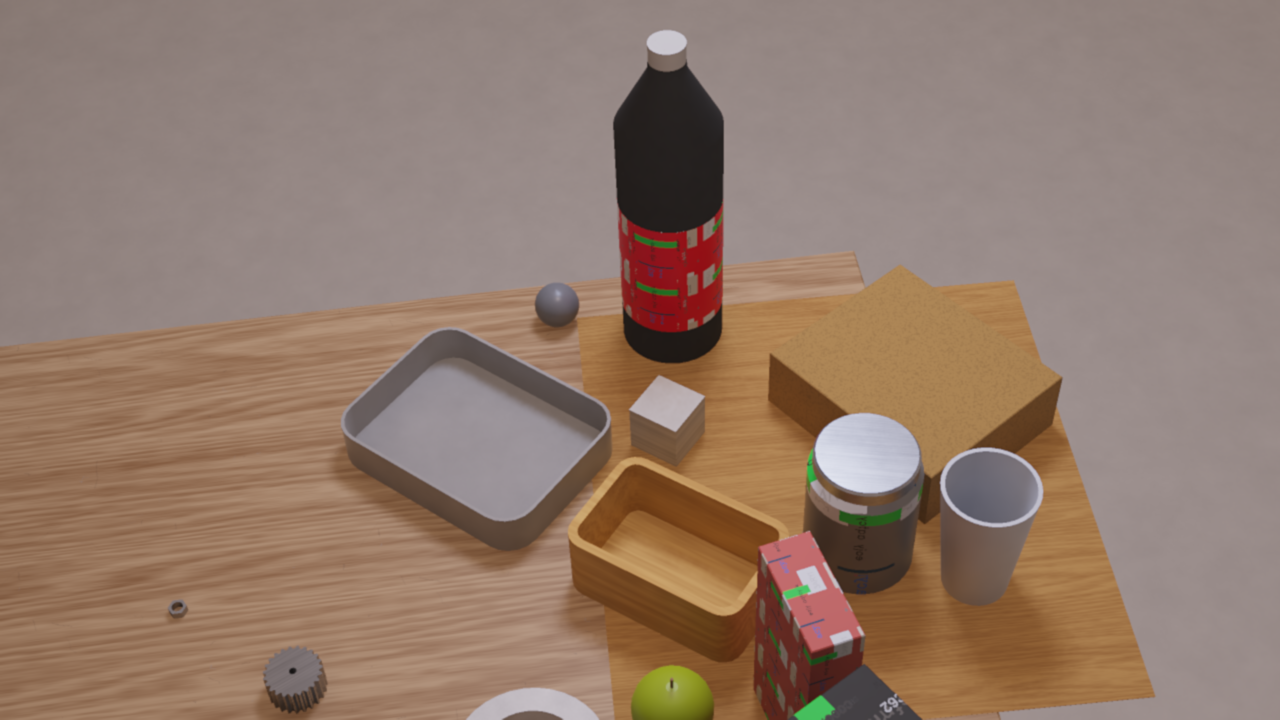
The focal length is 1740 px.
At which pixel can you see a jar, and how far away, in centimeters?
[864,500], 126.1 centimeters

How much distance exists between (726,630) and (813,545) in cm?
14.7

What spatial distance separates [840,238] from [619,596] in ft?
4.676

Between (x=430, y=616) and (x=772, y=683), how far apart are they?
28.2 cm

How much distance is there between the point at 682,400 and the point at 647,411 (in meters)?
0.031

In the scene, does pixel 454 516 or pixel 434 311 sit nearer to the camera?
pixel 454 516

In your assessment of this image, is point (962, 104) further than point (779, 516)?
Yes

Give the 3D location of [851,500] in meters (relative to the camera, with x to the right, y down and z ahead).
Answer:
(0.153, 0.102, 1.265)

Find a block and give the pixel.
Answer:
(667, 420)

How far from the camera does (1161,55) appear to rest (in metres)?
2.948

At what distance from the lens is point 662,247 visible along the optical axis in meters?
1.417

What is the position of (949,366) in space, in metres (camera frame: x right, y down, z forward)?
(0.253, 0.005, 1.426)

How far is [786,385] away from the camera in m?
1.448

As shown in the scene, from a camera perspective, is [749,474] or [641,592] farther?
[749,474]

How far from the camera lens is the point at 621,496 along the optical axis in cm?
137.6

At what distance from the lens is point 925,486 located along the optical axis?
4.464 feet

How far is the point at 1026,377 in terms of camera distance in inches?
55.72

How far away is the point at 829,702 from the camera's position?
1046 millimetres

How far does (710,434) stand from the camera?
1.462m
